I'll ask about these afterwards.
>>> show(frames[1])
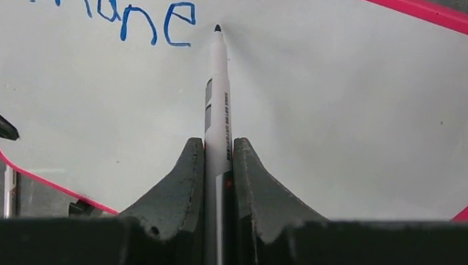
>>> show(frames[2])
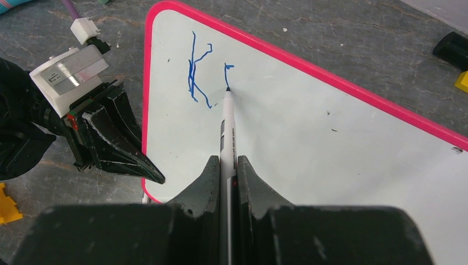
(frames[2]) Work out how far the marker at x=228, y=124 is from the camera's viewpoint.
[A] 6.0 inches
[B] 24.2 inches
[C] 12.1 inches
A

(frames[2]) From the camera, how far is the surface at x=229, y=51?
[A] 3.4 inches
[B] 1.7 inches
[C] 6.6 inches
C

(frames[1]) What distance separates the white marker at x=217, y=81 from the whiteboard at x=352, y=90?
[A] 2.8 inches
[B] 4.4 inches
A

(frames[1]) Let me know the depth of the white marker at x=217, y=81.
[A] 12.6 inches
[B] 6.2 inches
B

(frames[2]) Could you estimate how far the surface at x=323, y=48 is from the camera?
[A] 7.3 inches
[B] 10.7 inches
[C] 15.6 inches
C

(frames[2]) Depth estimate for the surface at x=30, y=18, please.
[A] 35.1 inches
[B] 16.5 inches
B

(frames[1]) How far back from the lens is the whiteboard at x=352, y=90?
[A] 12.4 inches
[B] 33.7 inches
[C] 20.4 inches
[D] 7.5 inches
D

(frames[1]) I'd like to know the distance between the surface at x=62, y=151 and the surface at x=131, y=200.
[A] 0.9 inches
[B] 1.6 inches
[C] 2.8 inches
C

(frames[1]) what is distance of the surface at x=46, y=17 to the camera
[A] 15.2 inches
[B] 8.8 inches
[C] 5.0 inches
B

